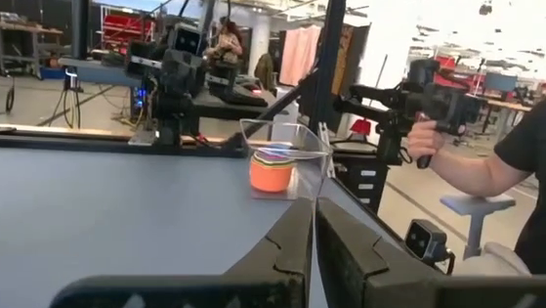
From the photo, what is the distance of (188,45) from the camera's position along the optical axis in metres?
0.58

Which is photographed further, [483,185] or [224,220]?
[483,185]

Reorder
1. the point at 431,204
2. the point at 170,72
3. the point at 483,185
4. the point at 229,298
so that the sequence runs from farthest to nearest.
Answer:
the point at 431,204, the point at 483,185, the point at 170,72, the point at 229,298

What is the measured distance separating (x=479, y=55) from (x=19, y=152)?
16.262 ft

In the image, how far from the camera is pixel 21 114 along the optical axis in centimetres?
376.6

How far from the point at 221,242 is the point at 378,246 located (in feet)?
1.27

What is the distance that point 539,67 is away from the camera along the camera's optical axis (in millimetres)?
3866

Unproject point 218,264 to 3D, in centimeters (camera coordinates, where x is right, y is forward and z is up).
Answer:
(-6.6, 38.4, -13.4)

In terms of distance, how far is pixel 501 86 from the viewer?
403.6cm

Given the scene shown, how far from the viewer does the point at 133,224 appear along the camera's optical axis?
1.465ft

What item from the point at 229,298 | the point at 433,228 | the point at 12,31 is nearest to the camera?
the point at 229,298

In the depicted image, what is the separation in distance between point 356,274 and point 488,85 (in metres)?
5.03

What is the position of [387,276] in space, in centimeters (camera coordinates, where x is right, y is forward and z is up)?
(2.1, 5.6, -2.2)

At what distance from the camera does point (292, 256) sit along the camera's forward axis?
2.55 inches

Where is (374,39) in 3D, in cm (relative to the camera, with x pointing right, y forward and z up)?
(131.6, 404.1, 147.9)

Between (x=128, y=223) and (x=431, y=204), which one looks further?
(x=431, y=204)

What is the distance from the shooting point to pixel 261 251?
0.07 metres

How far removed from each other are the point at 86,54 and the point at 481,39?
15.219ft

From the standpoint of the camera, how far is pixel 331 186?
685 millimetres

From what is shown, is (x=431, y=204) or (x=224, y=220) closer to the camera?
(x=224, y=220)

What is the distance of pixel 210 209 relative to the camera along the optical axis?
514 millimetres

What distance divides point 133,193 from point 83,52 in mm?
803

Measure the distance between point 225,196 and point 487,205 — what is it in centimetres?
55.2
